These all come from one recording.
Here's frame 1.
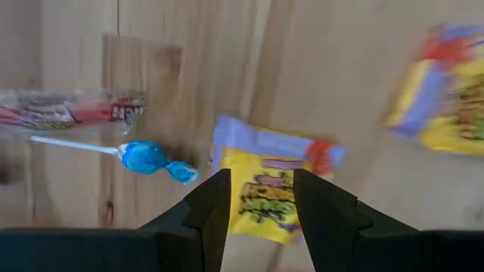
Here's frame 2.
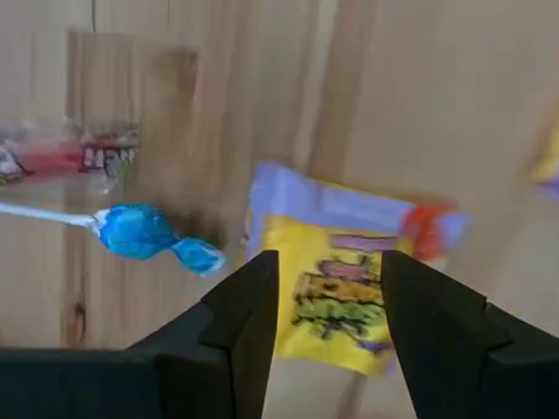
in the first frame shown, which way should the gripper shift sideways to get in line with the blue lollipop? Left
